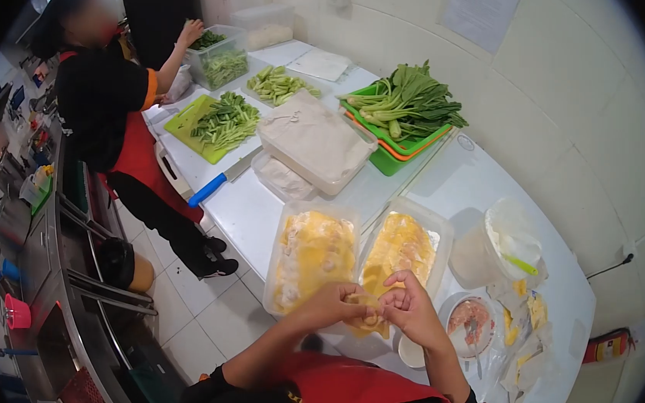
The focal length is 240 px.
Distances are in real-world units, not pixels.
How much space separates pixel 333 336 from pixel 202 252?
1103 millimetres

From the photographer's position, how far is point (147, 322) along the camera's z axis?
1114 millimetres

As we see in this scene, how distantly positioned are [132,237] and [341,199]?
178.6 cm

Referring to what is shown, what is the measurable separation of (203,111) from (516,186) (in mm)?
1171

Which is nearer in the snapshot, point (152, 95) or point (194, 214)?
point (152, 95)

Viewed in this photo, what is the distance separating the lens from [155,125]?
69.1 cm

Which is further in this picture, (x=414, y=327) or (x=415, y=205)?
(x=415, y=205)

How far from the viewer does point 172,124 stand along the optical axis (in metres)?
0.688

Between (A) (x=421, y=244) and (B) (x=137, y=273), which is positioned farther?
(B) (x=137, y=273)

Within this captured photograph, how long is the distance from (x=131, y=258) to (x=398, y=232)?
142.6 centimetres

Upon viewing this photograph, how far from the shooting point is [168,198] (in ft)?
2.181

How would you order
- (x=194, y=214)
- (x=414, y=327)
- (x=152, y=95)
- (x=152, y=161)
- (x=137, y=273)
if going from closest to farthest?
(x=414, y=327), (x=152, y=95), (x=152, y=161), (x=194, y=214), (x=137, y=273)

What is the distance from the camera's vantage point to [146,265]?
1.193 m

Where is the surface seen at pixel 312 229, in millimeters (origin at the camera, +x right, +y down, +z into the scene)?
(-21, 55, 470)

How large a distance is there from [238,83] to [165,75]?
0.353 m

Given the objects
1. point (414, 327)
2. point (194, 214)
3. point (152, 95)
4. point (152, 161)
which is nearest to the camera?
point (414, 327)

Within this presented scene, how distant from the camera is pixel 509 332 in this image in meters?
0.407

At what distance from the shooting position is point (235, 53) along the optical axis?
0.771 m

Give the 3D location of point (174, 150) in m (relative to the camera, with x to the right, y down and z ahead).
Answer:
(-0.468, -0.167, 0.635)

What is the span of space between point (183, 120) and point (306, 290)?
0.699 metres

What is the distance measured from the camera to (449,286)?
19.10 inches

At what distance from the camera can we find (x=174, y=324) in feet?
3.680

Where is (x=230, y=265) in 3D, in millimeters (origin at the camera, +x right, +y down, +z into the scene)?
(-574, 395, 1357)
